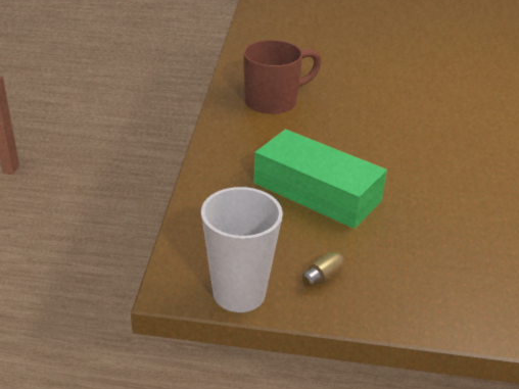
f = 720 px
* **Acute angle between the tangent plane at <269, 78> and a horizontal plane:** 88 deg
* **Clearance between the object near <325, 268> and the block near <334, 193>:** 5.8 cm
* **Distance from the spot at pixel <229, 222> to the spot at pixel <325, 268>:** 9.9 cm
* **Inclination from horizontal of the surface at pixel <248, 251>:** 84 deg
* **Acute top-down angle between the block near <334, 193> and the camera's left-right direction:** 35 deg
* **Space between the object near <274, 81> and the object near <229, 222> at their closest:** 28.4 cm
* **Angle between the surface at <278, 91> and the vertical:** 3 deg
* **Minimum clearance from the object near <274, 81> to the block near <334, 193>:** 9.8 cm
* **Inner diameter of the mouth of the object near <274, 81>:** 7.0 cm
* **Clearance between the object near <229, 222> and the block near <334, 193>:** 11.7 cm
